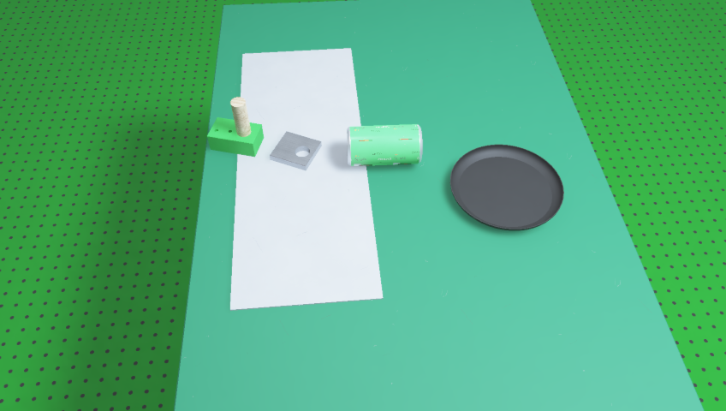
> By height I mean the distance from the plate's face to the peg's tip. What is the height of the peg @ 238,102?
6.7 cm
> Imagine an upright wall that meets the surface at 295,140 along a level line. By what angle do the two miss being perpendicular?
0 degrees
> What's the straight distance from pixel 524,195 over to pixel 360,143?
27.9 cm
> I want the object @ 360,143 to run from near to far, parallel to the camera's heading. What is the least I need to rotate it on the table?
87 degrees
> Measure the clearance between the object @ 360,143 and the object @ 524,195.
5.3 cm
